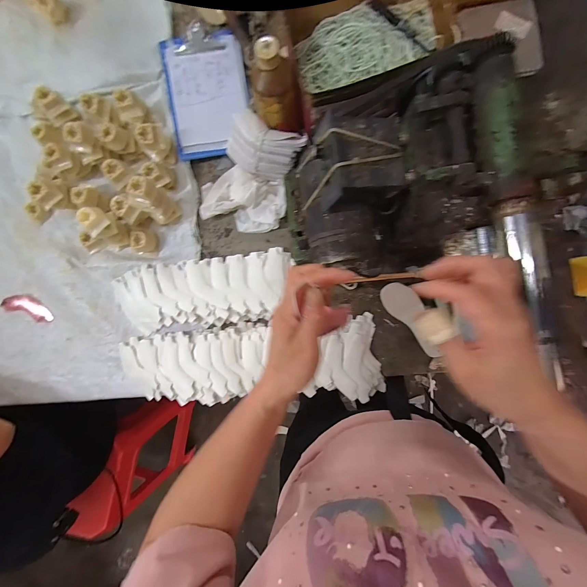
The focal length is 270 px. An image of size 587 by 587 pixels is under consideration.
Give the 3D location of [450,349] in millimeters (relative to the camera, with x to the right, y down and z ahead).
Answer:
(118, 42, 205)

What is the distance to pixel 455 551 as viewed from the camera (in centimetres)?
17.0

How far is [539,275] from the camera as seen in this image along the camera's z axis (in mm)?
246

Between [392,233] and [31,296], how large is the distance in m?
0.713

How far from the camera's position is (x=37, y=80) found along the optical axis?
22.04 inches

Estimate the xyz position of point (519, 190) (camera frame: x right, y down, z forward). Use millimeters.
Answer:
(207, -94, 249)

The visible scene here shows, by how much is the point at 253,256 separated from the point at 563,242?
1.401 ft

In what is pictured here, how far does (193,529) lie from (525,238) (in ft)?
1.291

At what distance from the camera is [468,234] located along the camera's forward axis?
0.960 ft

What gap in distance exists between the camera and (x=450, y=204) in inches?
11.54

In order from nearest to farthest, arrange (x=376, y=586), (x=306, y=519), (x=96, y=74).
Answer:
(x=376, y=586)
(x=306, y=519)
(x=96, y=74)

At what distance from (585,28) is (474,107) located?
160.8 centimetres

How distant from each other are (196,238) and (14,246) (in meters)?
0.378

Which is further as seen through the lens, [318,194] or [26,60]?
[26,60]

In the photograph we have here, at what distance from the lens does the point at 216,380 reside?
49.8 centimetres

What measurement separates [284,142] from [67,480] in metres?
0.831

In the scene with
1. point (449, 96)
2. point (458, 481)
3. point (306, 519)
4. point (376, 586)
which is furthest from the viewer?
point (449, 96)

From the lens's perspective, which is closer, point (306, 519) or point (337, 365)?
point (306, 519)

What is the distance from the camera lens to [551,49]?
1.301m

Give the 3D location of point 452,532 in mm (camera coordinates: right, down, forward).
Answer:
(103, 155, 177)

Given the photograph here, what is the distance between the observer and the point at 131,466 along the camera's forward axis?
806 millimetres

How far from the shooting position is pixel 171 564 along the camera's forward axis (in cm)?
20.7
